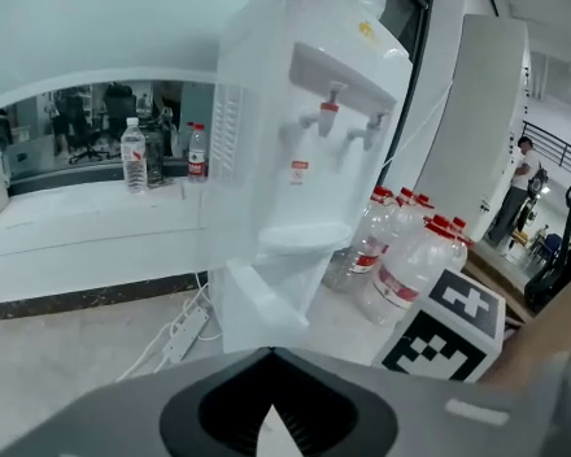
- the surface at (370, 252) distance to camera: 82 centimeters
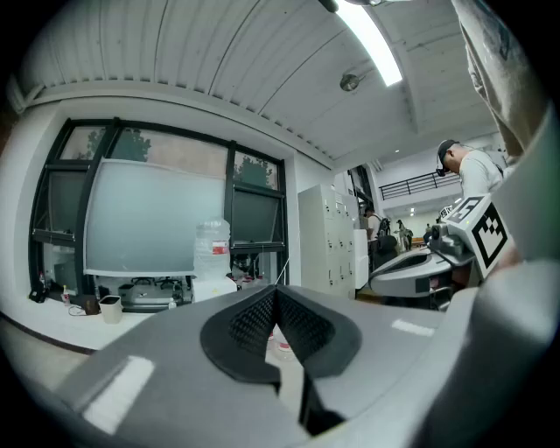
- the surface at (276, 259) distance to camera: 220 centimeters
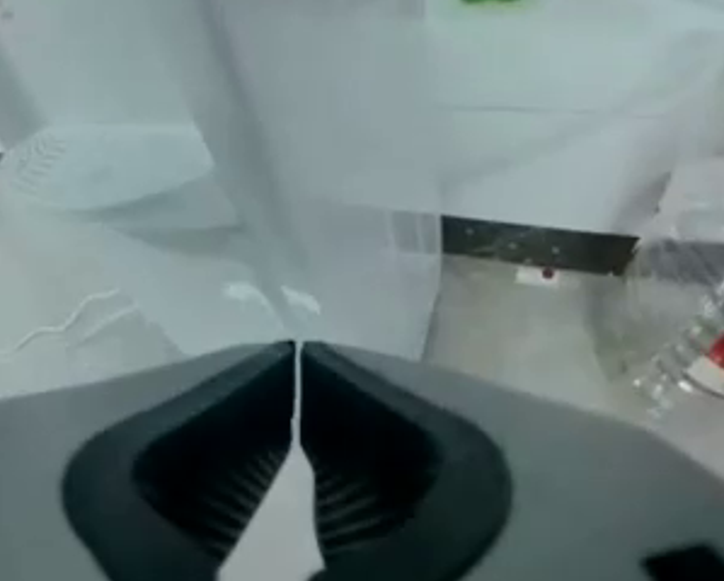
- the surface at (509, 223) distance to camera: 55 centimeters
